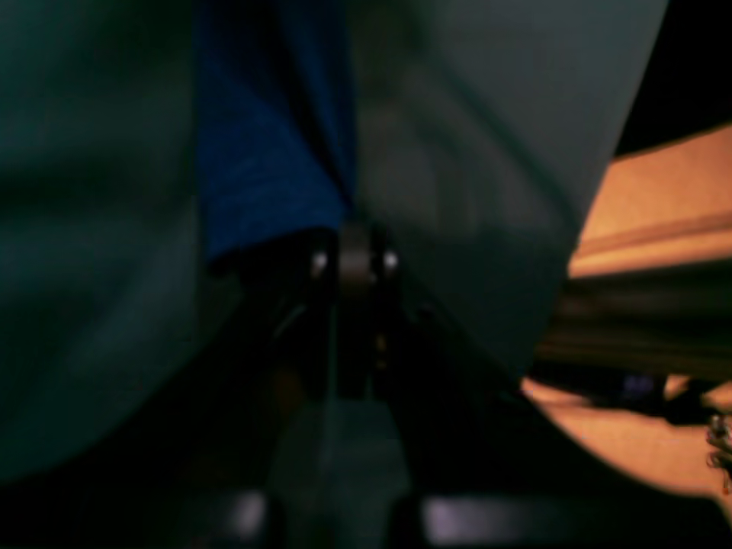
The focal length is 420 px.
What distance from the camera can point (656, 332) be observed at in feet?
0.806

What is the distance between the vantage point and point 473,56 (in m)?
0.212

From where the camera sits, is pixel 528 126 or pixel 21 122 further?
pixel 528 126

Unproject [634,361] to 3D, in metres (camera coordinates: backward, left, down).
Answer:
(-0.264, -0.166, 0.054)

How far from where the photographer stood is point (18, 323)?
0.136 metres

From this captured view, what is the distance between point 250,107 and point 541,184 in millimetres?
151

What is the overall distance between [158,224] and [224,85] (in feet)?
0.185

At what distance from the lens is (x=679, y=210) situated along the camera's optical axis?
4.360ft

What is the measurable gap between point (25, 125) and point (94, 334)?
0.260ft

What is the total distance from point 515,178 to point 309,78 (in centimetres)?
11.7

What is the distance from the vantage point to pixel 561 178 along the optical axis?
0.223m

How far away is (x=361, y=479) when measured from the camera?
0.175 meters

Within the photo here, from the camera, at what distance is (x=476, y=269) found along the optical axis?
0.661 feet

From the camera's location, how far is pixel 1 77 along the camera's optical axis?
141 mm

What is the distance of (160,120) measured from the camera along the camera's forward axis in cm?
15.7

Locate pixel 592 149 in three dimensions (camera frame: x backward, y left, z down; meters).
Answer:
(-0.231, -0.122, -0.068)

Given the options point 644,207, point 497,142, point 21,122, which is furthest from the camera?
point 644,207

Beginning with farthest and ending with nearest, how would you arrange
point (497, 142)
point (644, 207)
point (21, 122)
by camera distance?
1. point (644, 207)
2. point (497, 142)
3. point (21, 122)

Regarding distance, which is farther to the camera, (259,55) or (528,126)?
(528,126)

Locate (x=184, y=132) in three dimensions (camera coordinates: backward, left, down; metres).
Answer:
(-0.159, 0.072, -0.056)

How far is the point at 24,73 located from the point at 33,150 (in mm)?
29

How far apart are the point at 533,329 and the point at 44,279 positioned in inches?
8.29

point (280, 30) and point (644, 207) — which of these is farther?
point (644, 207)
